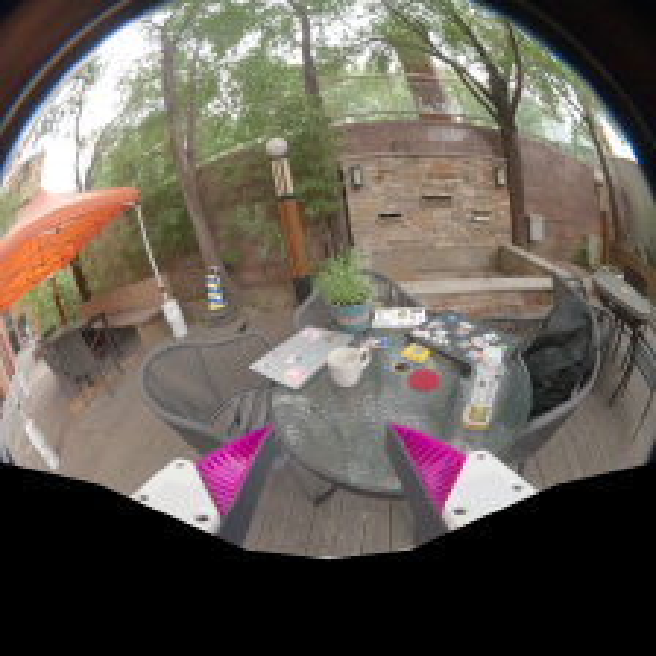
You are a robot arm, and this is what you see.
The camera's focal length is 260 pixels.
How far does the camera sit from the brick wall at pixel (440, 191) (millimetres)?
2873mm
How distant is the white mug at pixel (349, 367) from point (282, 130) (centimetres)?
307.3cm
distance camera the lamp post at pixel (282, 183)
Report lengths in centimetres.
240.5cm
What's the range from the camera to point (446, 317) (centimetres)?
90.9cm
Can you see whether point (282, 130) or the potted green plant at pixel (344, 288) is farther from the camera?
Point (282, 130)
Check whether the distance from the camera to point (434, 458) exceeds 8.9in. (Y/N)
N
